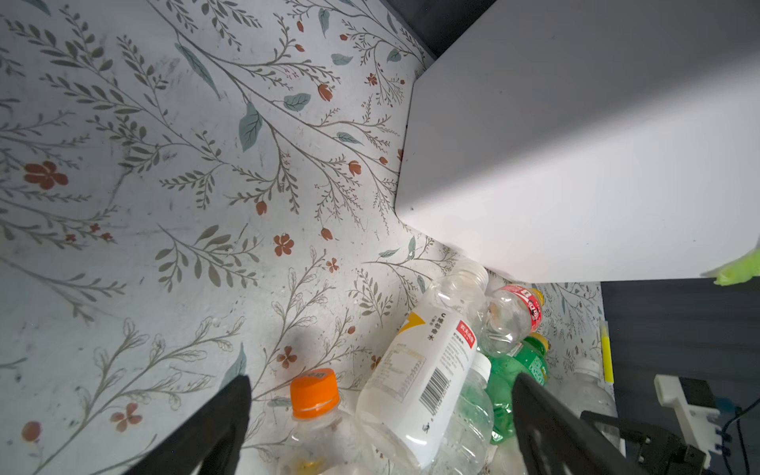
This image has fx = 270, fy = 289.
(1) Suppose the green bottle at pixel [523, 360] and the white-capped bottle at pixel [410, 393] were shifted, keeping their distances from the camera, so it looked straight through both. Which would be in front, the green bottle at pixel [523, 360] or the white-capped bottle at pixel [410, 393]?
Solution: the white-capped bottle
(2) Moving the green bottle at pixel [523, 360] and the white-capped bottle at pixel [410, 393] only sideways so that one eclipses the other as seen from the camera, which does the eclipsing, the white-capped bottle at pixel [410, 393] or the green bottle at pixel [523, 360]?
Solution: the white-capped bottle
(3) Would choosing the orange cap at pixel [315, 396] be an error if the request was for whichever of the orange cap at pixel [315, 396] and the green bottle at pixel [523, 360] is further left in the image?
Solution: no
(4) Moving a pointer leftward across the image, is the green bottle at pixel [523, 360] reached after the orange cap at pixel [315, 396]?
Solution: no
